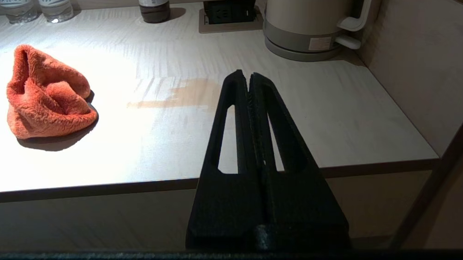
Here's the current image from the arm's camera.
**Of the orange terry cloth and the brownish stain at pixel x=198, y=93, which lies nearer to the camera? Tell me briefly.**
The orange terry cloth.

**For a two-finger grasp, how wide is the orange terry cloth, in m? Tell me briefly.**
Somewhere near 0.107 metres.

